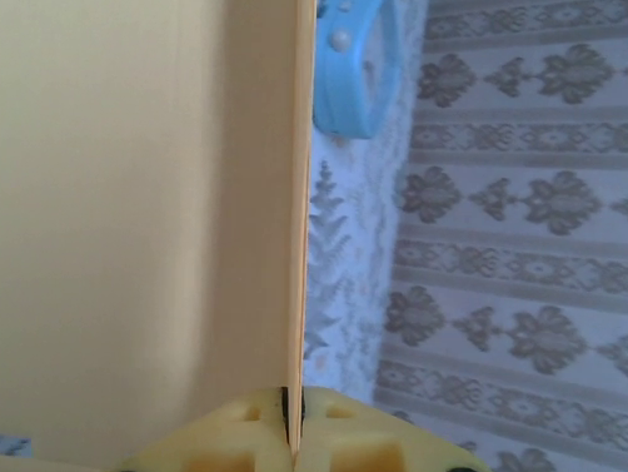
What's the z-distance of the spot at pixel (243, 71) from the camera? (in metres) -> 0.141 metres
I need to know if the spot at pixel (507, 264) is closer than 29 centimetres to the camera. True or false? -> false
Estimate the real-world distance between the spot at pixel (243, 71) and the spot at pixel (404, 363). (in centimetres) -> 48.0 centimetres
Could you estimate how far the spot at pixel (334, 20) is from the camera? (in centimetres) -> 30.9 centimetres
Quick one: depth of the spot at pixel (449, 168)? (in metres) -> 0.576 metres
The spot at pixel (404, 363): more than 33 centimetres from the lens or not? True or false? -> true
